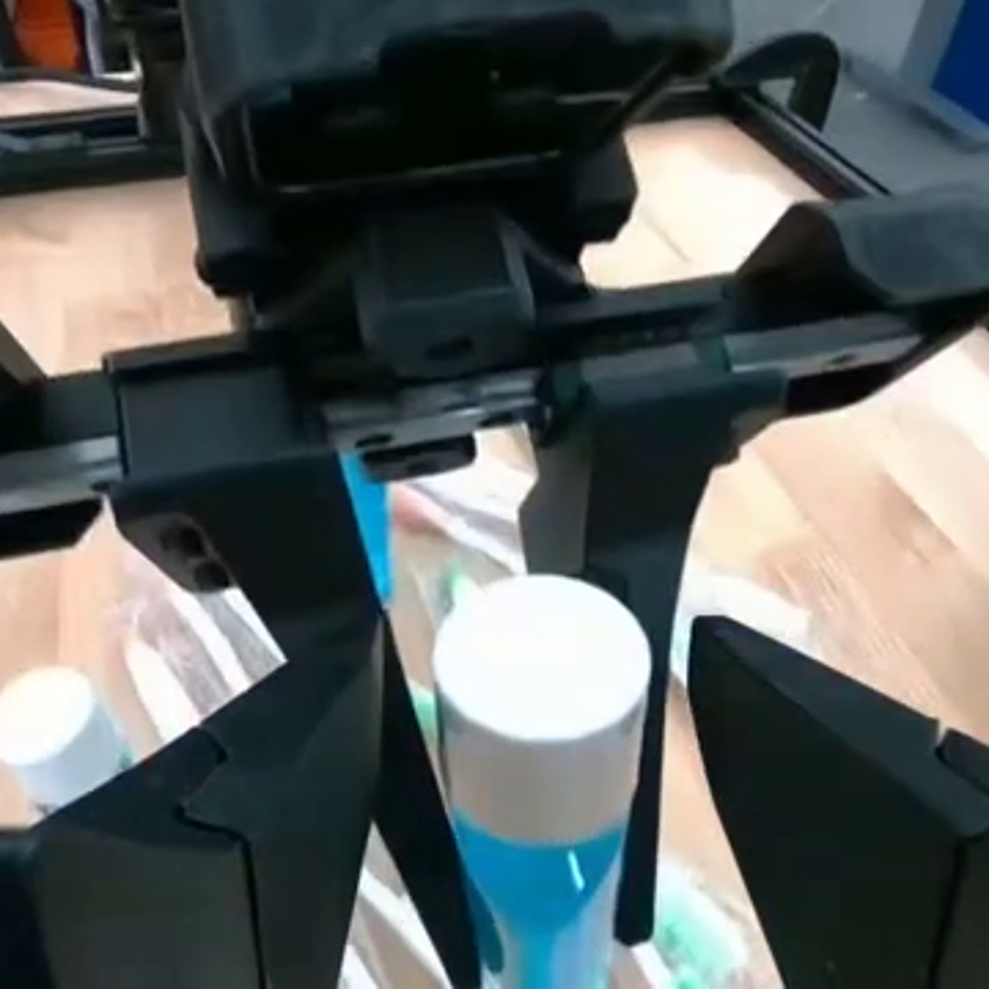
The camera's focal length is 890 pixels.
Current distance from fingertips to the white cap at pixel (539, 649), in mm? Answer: About 12 mm
